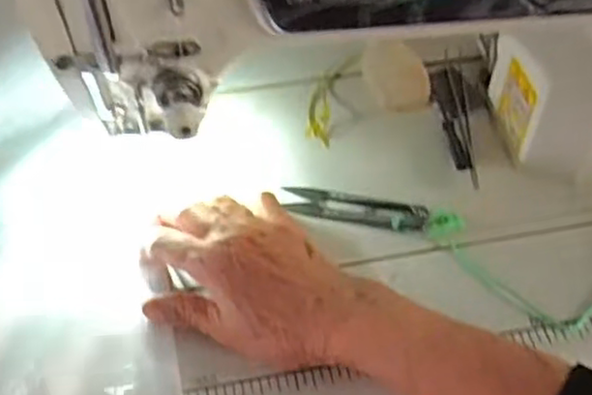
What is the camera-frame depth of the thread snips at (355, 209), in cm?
44.5
